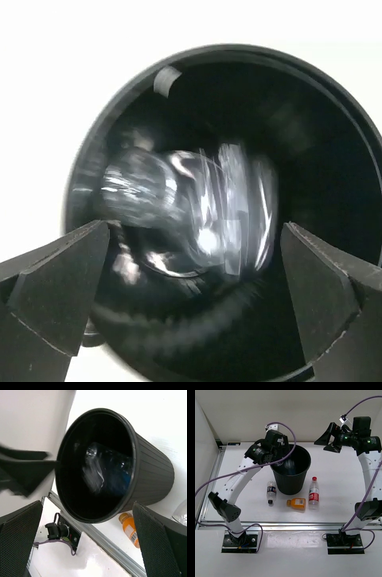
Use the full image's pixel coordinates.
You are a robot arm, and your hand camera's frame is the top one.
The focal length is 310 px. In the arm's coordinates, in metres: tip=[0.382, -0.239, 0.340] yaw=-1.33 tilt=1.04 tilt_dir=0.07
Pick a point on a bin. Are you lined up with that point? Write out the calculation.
Bin: pixel (353, 143)
Going straight down, the gripper lands at: (141, 233)
Offset right in the picture ≈ 0.142 m
Offset up in the picture ≈ 0.069 m
Picture right, in the arm's axes = (cos(yaw), sin(yaw)) = (cos(-1.33), sin(-1.33)) = (0.238, -0.971)
Picture up, in the arm's axes = (-sin(yaw), cos(yaw)) = (0.971, 0.238)
Move = offset right · picture right + offset up · picture up = 0.142 · (0.238, -0.971) + 0.069 · (0.971, 0.238) = (0.101, -0.121) m
Target = tip + move = (0.382, -0.239) + (0.101, -0.121) = (0.483, -0.360) m
Length of the move = √(0.101² + (-0.121)²) = 0.158 m
Lined up (within 0.02 m)? 0.158 ≥ 0.02, so no
